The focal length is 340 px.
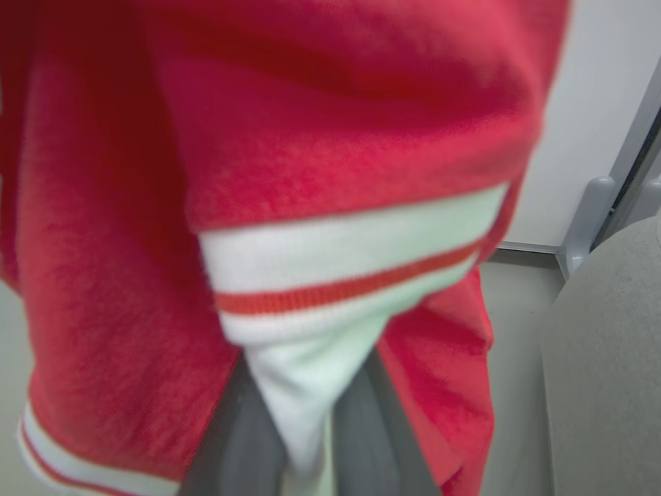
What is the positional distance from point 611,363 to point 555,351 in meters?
0.121

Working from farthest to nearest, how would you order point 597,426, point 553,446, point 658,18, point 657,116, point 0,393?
point 0,393 > point 657,116 > point 658,18 > point 553,446 > point 597,426

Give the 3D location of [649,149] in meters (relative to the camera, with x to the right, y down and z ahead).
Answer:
(0.505, -0.155, 0.533)

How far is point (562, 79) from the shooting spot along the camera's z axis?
49.5 centimetres

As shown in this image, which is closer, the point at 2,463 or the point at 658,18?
the point at 658,18

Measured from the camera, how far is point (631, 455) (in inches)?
9.86

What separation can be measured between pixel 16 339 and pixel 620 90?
1.235 meters

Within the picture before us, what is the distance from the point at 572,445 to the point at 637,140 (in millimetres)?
478

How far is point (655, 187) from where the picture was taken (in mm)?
560

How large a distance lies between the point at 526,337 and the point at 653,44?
0.482 m

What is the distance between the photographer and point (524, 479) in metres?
0.462

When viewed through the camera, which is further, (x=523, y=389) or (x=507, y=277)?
(x=507, y=277)

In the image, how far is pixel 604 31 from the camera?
1.472 ft

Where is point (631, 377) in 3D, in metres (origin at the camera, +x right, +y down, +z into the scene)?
(0.248, 0.107, 0.279)

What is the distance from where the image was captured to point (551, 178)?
0.602 m

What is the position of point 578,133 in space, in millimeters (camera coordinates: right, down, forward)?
(394, -183, 543)

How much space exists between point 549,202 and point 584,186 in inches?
2.28

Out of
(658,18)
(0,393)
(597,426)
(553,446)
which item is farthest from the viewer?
(0,393)

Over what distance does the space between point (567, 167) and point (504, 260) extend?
256 millimetres

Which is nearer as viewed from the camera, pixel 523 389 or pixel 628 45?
pixel 628 45

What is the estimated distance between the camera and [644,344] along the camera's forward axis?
0.920ft

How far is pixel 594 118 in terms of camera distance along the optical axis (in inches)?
20.54

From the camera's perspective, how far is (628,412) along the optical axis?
26.8cm
